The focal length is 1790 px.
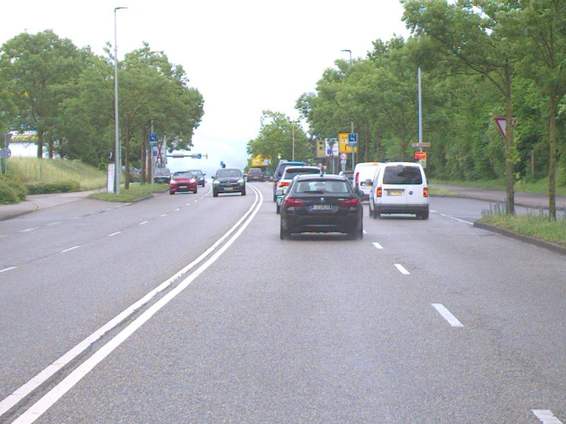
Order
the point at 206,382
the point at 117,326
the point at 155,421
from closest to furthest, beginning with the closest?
the point at 155,421
the point at 206,382
the point at 117,326

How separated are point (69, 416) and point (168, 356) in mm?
3503

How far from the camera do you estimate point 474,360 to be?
1430 cm

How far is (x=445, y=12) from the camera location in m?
47.4

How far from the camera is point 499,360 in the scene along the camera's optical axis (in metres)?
14.4

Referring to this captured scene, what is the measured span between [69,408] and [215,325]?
5.72m

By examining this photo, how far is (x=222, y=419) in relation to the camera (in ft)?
35.6

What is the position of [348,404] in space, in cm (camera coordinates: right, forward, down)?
(42, 1147, 123)

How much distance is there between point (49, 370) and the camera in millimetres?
13313

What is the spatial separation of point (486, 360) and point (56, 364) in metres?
3.39

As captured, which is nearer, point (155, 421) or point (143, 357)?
point (155, 421)

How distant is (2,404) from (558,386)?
12.6ft

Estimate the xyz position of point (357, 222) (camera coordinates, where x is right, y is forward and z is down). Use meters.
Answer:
(1.60, 38.52, 0.23)

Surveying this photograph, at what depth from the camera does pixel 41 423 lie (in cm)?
1066

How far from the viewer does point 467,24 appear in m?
47.1

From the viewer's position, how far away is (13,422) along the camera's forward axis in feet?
35.6

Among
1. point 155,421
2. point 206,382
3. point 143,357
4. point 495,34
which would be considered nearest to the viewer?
point 155,421

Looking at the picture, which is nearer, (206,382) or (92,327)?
(206,382)

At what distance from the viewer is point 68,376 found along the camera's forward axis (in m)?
13.1

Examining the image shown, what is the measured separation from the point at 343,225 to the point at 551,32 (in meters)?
6.50

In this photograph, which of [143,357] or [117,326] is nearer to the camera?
[143,357]

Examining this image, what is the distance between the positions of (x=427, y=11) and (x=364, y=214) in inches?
431

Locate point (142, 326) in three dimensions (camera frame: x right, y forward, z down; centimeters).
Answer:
(-132, 1685, 107)
